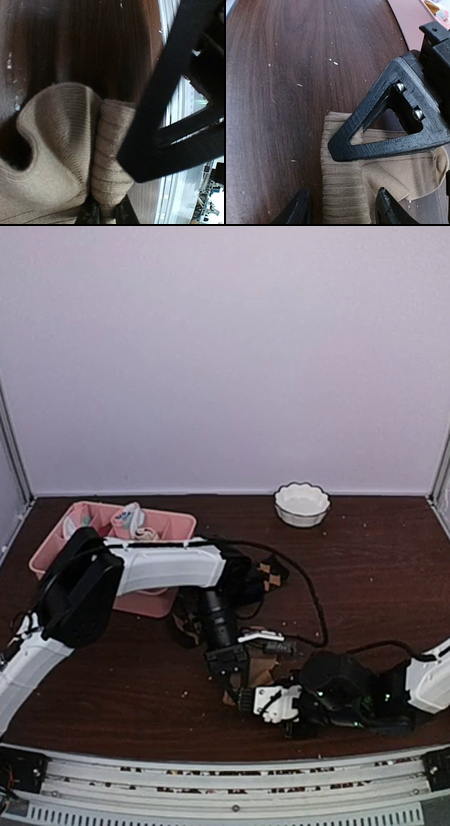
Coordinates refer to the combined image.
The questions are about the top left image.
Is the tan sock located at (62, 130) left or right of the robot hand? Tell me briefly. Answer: The answer is left.
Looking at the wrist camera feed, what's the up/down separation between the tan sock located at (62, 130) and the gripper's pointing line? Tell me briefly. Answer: 51 millimetres up.
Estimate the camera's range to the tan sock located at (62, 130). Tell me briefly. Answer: It's roughly 68 millimetres from the lens.
